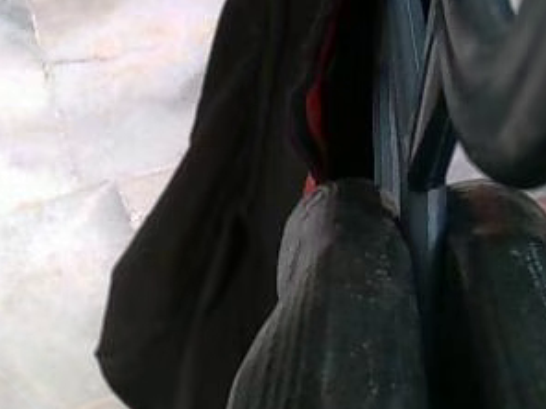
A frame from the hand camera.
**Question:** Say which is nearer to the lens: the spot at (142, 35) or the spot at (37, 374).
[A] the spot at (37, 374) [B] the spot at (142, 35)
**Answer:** [A]

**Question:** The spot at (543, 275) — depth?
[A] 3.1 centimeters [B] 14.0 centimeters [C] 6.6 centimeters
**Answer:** [C]

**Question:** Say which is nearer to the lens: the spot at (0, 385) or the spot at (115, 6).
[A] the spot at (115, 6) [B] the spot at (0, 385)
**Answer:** [B]

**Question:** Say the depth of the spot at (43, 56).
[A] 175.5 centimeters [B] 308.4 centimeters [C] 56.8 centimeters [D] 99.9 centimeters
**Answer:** [D]

